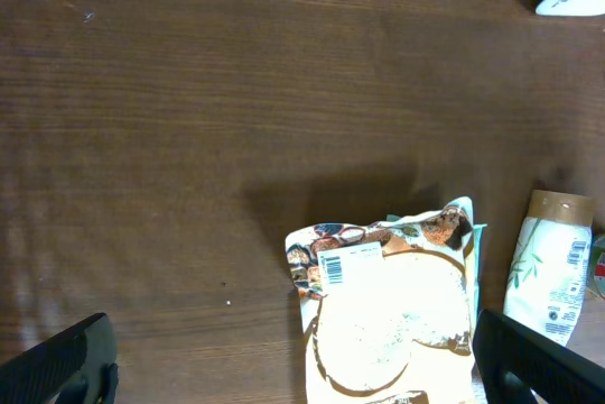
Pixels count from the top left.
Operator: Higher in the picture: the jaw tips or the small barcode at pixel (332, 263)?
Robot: The small barcode at pixel (332, 263)
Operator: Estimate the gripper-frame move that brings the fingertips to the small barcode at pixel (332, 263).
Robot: 0.028 m to the right; 0.090 m down; 0.160 m forward
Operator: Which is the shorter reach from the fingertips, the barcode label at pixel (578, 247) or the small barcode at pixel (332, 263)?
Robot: The small barcode
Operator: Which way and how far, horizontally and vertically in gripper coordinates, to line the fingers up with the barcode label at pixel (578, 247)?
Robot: 0.243 m to the right; 0.096 m down
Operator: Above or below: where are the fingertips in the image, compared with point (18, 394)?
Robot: Above
